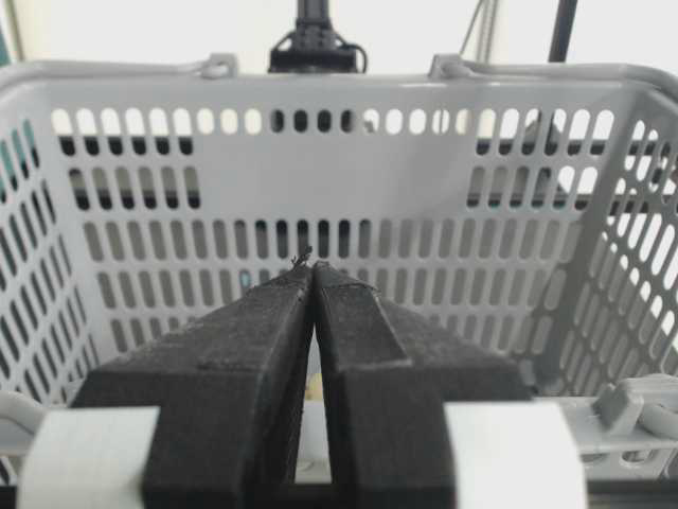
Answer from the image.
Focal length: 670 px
Question: How far is the point at (489, 41) from me, looking through this camera?
a) 9588 mm b) 4839 mm c) 2442 mm d) 1232 mm
Answer: d

Question: Judging from the image, how far is the point at (212, 31) from the point at (489, 41)?
a) 504 mm b) 800 mm
Answer: a

Question: What's the distance from my viewpoint to the point at (57, 52)?
a) 794 mm b) 1221 mm
Answer: b

Question: Quick one: the point at (212, 31) or the point at (328, 99), which is farther out from the camera?
a) the point at (212, 31) b) the point at (328, 99)
Answer: a

